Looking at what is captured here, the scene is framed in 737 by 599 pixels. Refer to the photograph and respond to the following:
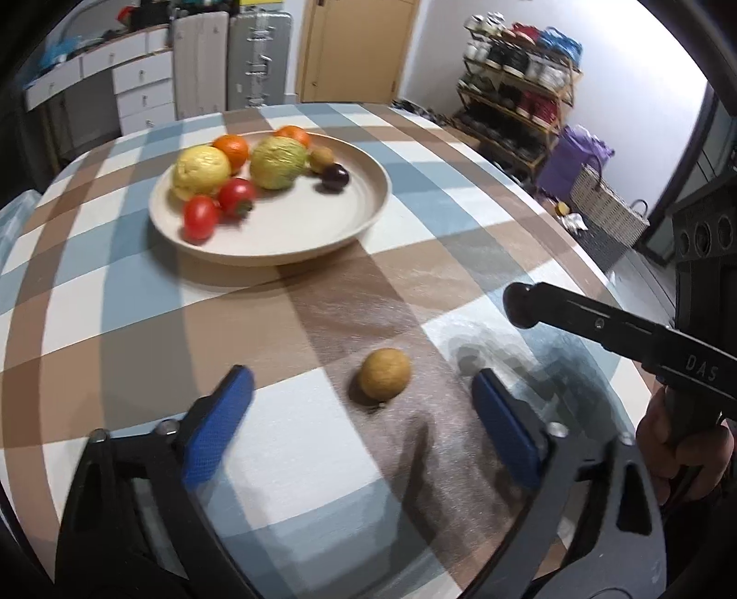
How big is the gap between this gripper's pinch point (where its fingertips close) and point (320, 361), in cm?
2.5

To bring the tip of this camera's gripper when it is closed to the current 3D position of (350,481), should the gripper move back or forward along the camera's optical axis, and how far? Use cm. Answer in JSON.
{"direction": "back", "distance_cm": 2.3}

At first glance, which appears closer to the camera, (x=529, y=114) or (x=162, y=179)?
(x=162, y=179)

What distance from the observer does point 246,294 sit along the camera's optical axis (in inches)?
6.41

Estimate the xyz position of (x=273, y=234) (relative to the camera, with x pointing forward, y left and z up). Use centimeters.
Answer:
(19.4, 6.3, 3.9)

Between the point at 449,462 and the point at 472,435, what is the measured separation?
2.0 cm

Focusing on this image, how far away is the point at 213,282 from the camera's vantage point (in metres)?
0.163

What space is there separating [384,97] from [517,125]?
1367 millimetres

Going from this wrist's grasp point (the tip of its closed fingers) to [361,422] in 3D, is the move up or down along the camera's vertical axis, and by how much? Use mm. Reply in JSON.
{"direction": "down", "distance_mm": 30}

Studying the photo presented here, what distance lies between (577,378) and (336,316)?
0.611 ft

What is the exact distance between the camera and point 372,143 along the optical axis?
1.127ft

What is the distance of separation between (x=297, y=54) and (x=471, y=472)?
2.357m

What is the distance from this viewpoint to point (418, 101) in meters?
2.064

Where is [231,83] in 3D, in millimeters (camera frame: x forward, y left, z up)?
(1131, 714, 1129)

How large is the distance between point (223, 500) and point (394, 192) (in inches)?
10.77

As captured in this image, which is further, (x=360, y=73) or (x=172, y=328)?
(x=360, y=73)

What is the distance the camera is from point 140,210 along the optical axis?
19.5cm

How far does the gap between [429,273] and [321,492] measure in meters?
0.157

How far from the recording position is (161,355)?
4.95 inches

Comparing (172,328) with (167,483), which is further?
(172,328)

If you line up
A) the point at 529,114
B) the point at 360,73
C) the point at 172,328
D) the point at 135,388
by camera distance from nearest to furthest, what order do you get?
1. the point at 135,388
2. the point at 172,328
3. the point at 529,114
4. the point at 360,73

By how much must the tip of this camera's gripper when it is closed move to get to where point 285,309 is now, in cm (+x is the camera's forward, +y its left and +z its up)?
(3.1, 4.4, 2.3)

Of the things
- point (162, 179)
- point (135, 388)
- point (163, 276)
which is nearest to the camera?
point (135, 388)

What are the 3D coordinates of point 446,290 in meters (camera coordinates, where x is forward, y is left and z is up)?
(0.193, -0.060, -0.001)

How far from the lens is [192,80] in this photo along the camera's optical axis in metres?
0.994

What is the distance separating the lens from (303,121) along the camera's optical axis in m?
0.368

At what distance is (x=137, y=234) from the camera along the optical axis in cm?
17.7
